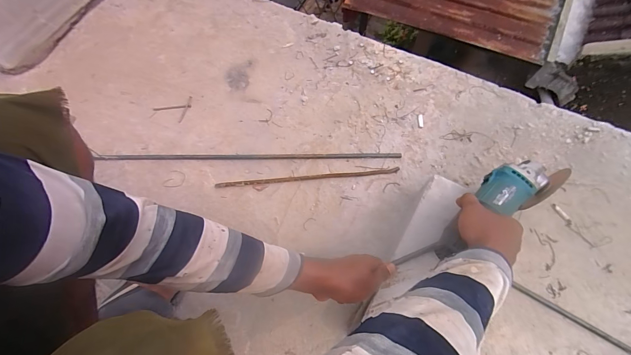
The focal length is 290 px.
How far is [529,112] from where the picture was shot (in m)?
0.742

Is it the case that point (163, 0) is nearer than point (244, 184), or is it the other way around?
point (244, 184)

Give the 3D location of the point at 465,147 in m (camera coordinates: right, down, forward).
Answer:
(0.357, -0.071, 0.697)

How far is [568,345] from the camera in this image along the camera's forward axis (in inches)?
20.99

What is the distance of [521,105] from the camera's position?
0.750 meters

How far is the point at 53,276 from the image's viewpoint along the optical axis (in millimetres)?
259

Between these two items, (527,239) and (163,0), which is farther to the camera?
(163,0)

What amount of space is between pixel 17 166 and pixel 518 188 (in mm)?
618

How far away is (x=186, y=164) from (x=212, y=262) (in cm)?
42.4

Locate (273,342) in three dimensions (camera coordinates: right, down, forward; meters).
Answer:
(-0.080, 0.316, 0.560)

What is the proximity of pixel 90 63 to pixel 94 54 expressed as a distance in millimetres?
36

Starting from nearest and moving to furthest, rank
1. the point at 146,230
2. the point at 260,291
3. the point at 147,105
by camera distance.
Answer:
the point at 146,230
the point at 260,291
the point at 147,105

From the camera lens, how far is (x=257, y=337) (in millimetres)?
562

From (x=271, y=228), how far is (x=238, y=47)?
547 millimetres

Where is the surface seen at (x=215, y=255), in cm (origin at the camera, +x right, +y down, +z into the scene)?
(-12.0, 9.3, 35.1)

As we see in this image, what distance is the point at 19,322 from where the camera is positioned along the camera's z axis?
275 mm

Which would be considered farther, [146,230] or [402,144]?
[402,144]

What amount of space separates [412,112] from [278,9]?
1.755ft

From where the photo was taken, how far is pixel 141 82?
2.647ft

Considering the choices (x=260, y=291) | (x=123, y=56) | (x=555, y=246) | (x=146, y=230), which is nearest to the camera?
(x=146, y=230)

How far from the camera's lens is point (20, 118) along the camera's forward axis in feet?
0.932

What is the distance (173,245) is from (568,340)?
69.3 cm

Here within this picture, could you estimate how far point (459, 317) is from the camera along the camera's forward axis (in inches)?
11.20
